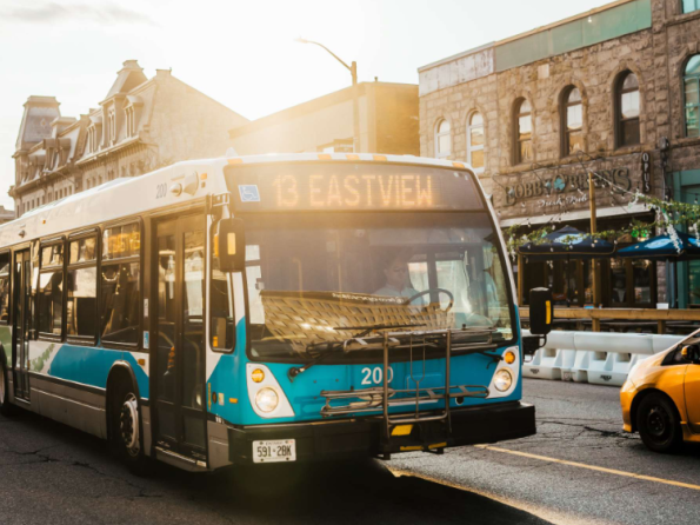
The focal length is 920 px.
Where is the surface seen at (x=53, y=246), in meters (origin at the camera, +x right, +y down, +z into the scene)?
(-3.55, -0.19, 10.79)

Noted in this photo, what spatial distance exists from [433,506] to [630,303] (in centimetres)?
2166

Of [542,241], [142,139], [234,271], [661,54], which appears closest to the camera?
[234,271]

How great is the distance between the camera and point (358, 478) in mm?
8305

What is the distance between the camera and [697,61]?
86.8 feet

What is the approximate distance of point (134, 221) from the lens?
8.51m

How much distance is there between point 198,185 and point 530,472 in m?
3.96

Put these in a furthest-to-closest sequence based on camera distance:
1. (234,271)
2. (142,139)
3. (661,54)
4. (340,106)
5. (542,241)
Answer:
(142,139) > (340,106) > (661,54) > (542,241) > (234,271)

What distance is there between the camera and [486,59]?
3209 centimetres

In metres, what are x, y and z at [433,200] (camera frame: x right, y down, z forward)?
(0.68, -0.51, 7.67)

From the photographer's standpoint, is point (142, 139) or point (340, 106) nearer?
point (340, 106)

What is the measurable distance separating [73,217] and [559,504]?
604 centimetres

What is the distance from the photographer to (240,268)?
661 cm

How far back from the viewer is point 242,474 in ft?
27.1

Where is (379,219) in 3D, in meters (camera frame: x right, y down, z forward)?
(0.23, -0.34, 7.33)

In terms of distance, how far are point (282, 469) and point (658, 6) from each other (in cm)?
2395

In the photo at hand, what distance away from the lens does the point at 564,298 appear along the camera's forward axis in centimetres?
2896

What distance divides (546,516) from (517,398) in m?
1.03

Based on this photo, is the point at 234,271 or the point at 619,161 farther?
the point at 619,161

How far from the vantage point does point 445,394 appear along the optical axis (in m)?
7.13

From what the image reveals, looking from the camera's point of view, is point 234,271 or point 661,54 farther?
point 661,54

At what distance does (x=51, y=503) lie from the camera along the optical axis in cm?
738

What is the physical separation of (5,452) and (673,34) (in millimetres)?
22933
